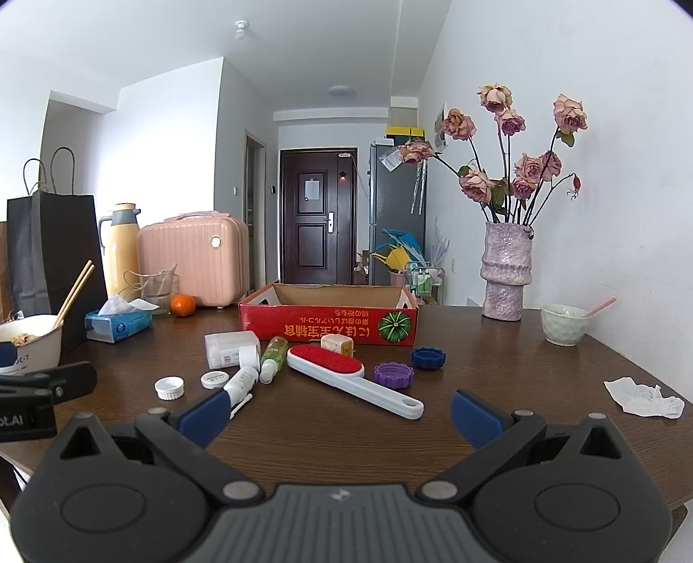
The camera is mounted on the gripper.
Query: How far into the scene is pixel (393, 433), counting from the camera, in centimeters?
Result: 33.6 centimeters
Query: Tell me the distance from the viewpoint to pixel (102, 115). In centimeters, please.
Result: 284.5 centimeters
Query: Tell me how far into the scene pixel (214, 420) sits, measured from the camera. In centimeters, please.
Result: 10.9 centimeters
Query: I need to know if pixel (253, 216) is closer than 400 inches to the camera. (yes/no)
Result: Yes
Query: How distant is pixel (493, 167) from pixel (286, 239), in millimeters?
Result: 4160 millimeters
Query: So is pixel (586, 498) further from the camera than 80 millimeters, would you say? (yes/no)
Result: No
